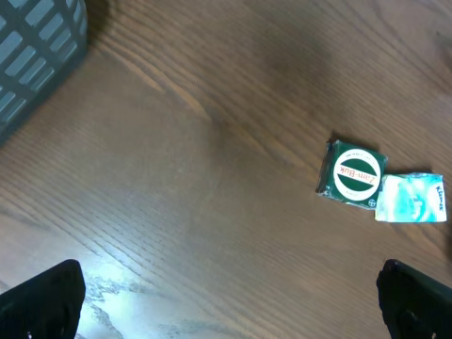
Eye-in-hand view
Right or left: which way to slide the gripper toward the green packet at <352, 169>?
Answer: right
For alignment with the teal packet at <411, 201>, is a left correction of the hand required?
Answer: no
How far forward along the gripper's pointing direction does the teal packet at <411, 201> sit relative to the gripper's fingertips in cm?
Answer: 21.4 cm
